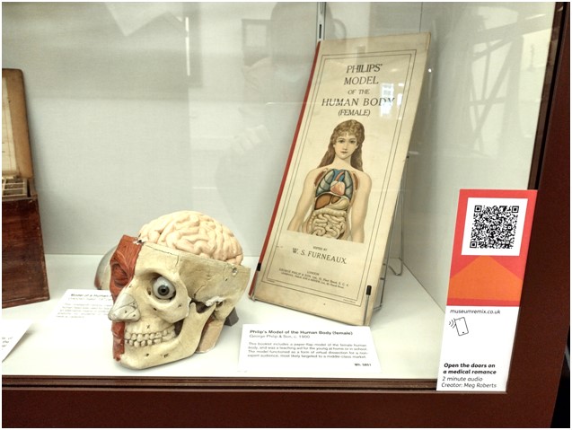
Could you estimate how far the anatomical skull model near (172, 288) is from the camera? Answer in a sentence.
From where the picture was taken, the anatomical skull model near (172, 288) is about 62.0 centimeters away.
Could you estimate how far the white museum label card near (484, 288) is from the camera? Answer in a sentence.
From where the picture was taken, the white museum label card near (484, 288) is about 59.6 centimeters away.
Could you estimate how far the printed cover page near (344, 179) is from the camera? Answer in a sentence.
From where the picture was taken, the printed cover page near (344, 179) is about 76.9 centimeters away.
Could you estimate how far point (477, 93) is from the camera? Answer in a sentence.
From where the picture was taken, point (477, 93) is about 66.9 centimeters away.
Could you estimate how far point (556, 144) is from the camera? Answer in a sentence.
From where the picture was taken, point (556, 144) is about 56.5 centimeters away.
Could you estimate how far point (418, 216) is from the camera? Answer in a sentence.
From where the picture was taken, point (418, 216) is about 80.3 centimeters away.
